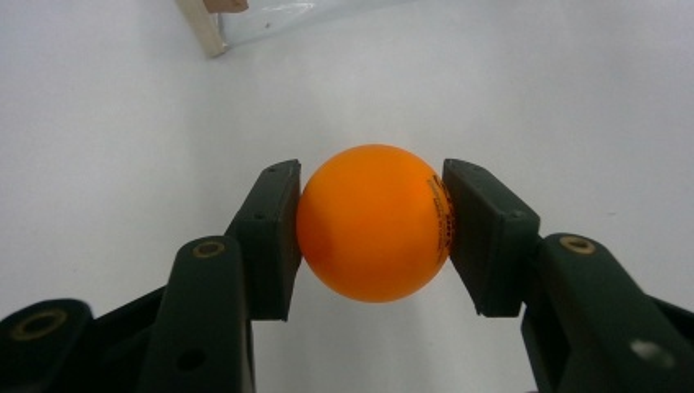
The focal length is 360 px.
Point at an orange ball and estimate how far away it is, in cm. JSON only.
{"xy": [374, 215], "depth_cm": 8.5}
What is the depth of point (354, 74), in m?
0.18
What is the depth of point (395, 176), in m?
0.09
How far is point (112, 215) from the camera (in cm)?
18.0
